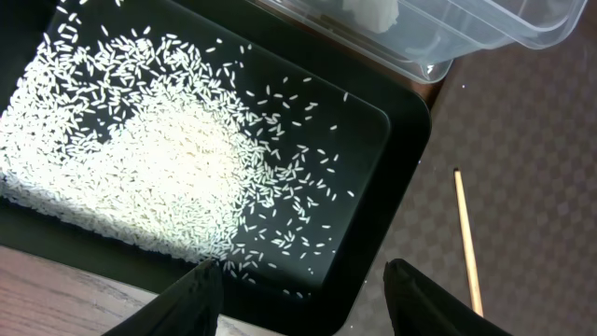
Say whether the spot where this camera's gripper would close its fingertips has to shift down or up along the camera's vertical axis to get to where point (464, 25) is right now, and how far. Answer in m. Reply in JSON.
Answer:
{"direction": "up", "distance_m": 0.111}

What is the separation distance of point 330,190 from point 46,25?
22.3 cm

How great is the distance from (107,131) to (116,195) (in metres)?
0.045

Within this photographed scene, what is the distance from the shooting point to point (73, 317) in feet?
0.703

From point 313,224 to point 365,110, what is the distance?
0.099 m

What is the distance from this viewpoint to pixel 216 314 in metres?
0.091

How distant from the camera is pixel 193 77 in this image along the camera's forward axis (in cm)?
21.3

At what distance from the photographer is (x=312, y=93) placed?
230 millimetres

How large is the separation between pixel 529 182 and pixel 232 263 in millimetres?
271

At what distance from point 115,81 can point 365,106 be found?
18.1 centimetres

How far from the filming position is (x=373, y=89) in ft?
0.720

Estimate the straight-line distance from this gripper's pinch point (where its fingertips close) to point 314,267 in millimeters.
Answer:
155

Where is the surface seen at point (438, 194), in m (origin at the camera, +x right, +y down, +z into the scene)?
(0.118, 0.022, 0.258)

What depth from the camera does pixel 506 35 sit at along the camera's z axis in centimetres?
15.2

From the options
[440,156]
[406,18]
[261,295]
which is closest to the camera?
[406,18]

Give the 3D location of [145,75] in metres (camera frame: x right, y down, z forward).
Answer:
(-0.107, -0.064, 0.207)

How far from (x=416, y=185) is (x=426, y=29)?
122mm

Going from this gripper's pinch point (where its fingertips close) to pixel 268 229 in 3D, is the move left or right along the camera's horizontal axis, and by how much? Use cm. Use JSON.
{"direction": "left", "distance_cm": 2.4}

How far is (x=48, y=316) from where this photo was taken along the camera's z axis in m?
0.211

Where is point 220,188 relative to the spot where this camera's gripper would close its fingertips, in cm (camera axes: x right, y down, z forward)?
(-5.8, -1.9, 12.8)

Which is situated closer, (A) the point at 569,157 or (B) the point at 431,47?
(B) the point at 431,47

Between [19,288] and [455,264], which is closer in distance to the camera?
[19,288]

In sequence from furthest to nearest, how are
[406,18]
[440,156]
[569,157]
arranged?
[569,157] > [440,156] > [406,18]

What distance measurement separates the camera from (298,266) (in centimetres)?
24.0

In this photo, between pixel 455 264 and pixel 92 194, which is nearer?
pixel 92 194

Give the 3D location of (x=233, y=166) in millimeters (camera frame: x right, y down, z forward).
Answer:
(-50, -1, 224)

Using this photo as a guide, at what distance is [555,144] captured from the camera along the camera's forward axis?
276 mm
